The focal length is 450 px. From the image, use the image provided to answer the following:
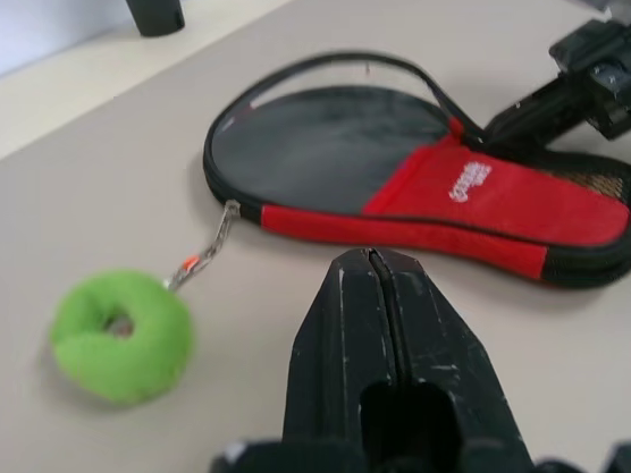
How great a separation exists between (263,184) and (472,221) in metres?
0.124

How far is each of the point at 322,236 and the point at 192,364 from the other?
9.2cm

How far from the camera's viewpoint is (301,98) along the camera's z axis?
0.354 m

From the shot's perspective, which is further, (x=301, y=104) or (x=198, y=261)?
(x=301, y=104)

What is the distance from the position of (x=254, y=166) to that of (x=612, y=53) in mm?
208

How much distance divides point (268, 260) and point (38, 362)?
120 millimetres

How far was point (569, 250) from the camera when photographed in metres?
0.195

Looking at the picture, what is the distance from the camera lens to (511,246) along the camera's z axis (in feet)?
0.672

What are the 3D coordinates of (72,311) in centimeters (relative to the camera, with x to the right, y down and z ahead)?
(-11.5, 3.6, 21.8)

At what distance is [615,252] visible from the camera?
19.2 centimetres

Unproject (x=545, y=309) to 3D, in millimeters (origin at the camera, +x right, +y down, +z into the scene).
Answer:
(105, 33, 202)

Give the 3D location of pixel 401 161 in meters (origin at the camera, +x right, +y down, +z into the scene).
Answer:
(0.054, -0.047, 0.279)

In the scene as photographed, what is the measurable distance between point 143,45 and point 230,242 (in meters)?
0.443

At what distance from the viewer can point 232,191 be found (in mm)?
272

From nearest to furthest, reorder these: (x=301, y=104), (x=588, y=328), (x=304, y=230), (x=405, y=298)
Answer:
(x=405, y=298) < (x=588, y=328) < (x=304, y=230) < (x=301, y=104)

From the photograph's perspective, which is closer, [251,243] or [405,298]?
[405,298]

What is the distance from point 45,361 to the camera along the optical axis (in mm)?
217

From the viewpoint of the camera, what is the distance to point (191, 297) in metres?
0.236

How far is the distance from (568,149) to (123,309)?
28.3cm

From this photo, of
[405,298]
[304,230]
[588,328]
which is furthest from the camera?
[304,230]

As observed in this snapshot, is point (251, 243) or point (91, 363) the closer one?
point (91, 363)

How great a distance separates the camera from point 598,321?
0.193m

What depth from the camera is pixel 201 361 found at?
0.673ft
